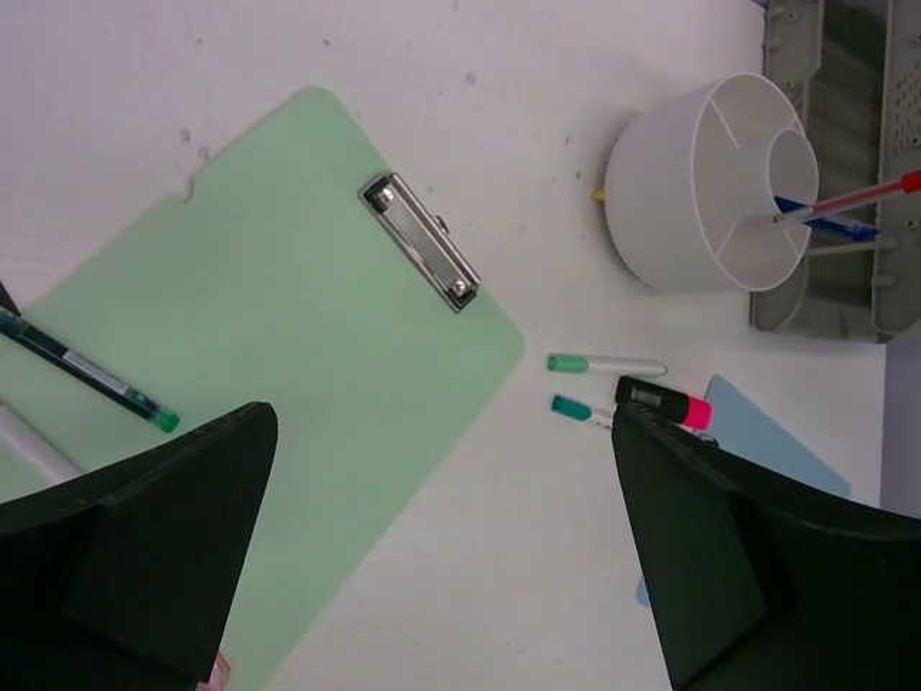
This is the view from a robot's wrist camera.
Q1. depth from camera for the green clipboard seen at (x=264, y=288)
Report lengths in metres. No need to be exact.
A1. Estimated at 0.31 m.

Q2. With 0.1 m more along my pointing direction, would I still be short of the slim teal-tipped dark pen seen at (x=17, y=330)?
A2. No.

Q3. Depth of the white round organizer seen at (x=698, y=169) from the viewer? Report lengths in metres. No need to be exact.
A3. 0.38 m, roughly.

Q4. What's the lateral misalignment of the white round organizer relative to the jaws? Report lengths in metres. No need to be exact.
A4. 0.17 m right, approximately.

